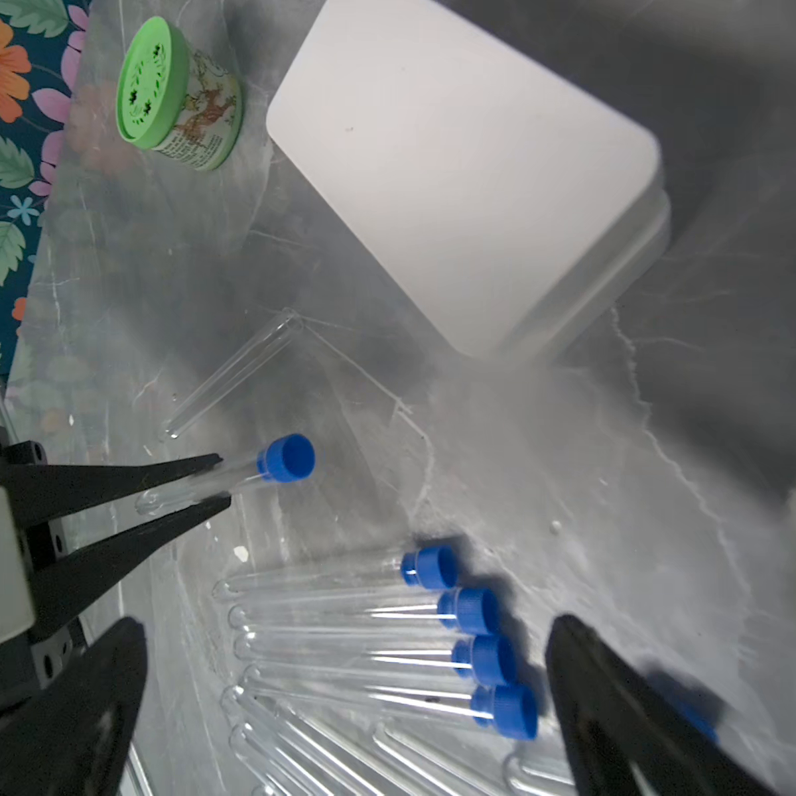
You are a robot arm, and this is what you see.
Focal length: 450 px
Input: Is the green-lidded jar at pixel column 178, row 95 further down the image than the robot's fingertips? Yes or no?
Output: No
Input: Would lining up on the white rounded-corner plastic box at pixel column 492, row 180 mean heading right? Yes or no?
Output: Yes
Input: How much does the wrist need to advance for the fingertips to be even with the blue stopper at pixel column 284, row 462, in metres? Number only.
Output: 0.070
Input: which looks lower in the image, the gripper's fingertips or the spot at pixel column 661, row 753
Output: The spot at pixel column 661, row 753
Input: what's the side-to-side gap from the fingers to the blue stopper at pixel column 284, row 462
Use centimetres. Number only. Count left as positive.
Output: 1.9
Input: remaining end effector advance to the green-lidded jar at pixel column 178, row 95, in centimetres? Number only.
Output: 23.5
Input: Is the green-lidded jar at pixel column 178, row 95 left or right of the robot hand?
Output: left
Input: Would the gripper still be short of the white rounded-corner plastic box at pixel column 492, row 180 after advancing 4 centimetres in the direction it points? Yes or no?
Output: Yes
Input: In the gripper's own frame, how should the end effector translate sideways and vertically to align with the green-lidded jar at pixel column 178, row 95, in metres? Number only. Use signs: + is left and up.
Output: (0.092, 0.114)
